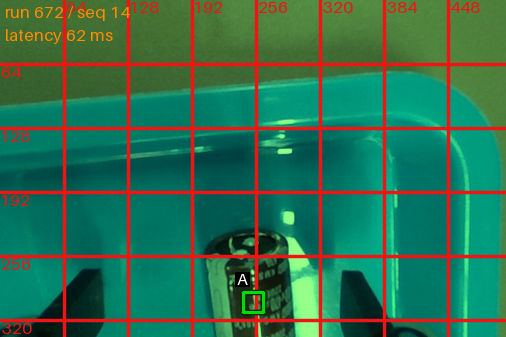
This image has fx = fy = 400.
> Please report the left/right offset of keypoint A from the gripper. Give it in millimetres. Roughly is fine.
12 mm right, roughly.
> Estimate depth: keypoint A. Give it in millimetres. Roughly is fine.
Approximately 131 mm.
